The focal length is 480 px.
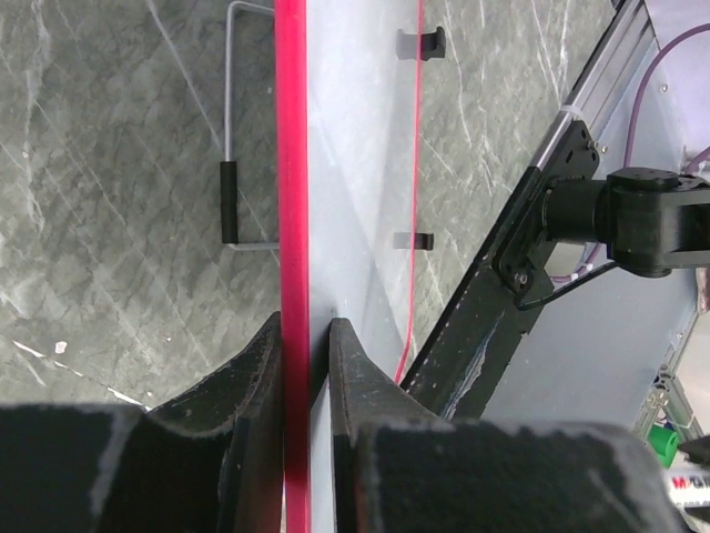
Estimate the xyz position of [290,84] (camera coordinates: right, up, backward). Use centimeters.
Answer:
(-1.4, 4.0, -10.5)

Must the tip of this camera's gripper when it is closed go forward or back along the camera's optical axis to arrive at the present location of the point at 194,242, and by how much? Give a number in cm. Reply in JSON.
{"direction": "forward", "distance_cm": 14.9}

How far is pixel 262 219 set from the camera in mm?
324

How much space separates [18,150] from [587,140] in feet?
1.756

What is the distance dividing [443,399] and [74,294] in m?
0.339

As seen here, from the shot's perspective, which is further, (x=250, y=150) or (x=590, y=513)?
(x=250, y=150)

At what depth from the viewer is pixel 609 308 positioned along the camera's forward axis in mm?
655

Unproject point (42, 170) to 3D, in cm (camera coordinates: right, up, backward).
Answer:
(-16.4, 5.1, -24.2)

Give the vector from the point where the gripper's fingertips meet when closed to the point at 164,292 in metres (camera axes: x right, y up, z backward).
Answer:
(-0.105, 0.002, -0.142)

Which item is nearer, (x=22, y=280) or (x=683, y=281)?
(x=22, y=280)

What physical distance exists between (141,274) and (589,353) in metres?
0.575

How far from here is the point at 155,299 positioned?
28.8cm

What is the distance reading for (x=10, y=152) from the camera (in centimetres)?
23.2

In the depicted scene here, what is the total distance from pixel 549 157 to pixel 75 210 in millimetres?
449

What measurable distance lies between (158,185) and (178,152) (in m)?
0.023

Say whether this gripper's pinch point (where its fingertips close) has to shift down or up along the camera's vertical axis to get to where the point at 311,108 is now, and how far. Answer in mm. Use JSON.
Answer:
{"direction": "up", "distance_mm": 55}

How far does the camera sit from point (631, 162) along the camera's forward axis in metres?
0.631

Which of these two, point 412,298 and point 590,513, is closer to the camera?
point 590,513

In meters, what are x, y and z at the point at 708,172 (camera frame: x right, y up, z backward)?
(0.530, 0.141, -0.739)

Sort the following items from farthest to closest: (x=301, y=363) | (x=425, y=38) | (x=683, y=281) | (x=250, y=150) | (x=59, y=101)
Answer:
(x=683, y=281), (x=425, y=38), (x=250, y=150), (x=59, y=101), (x=301, y=363)

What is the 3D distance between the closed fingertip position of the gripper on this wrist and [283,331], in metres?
0.033

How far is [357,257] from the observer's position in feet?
0.582

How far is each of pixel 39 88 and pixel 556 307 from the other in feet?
1.757

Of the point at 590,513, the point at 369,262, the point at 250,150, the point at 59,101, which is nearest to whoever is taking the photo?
the point at 590,513

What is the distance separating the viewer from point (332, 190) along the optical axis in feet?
0.442

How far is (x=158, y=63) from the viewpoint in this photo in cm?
26.9

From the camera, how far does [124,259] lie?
0.274 metres
